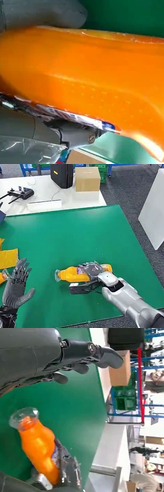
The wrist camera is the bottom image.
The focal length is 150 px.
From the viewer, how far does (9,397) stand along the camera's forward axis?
0.959 feet

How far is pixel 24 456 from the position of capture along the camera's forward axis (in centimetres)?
32.7

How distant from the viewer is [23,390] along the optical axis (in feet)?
1.072

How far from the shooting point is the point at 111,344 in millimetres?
923
